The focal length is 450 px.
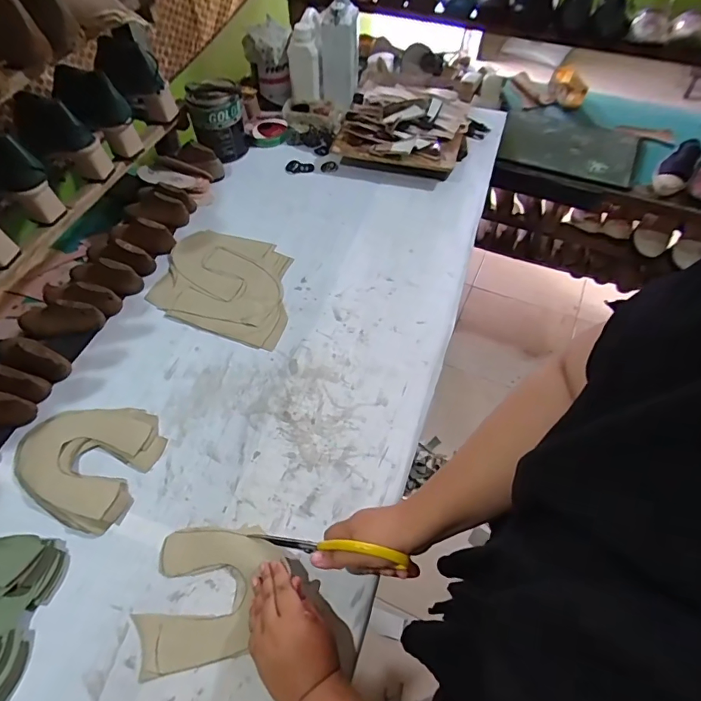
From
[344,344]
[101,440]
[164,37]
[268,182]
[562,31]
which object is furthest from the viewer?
[164,37]

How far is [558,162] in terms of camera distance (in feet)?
4.246

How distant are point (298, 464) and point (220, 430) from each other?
0.424ft

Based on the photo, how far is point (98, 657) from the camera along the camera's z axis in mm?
486

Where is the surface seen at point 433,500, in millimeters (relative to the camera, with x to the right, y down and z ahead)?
(87, 161, 478)

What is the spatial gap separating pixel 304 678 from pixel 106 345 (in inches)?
22.97

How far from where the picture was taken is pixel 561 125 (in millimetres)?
1379

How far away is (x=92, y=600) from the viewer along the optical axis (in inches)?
20.44

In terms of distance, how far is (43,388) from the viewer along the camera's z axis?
683 mm

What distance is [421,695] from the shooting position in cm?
110.3

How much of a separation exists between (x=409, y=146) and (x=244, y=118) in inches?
15.87

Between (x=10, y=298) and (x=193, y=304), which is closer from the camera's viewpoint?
(x=193, y=304)

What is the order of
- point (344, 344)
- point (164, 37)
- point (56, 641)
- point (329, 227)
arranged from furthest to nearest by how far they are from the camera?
point (164, 37) > point (329, 227) > point (344, 344) > point (56, 641)

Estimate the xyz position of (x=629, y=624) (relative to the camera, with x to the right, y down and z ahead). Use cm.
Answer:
(13.6, 13.5, 21.9)

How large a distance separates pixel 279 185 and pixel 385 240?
27.9 centimetres

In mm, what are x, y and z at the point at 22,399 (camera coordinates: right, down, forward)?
(-483, 73, 638)

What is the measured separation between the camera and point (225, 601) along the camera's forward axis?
522 millimetres

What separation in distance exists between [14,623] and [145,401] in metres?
0.317

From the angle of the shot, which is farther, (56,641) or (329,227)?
(329,227)

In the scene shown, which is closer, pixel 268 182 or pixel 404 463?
pixel 404 463

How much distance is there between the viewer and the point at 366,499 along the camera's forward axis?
1.966 feet

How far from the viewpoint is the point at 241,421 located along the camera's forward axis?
0.664m

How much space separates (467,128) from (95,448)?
0.983 meters
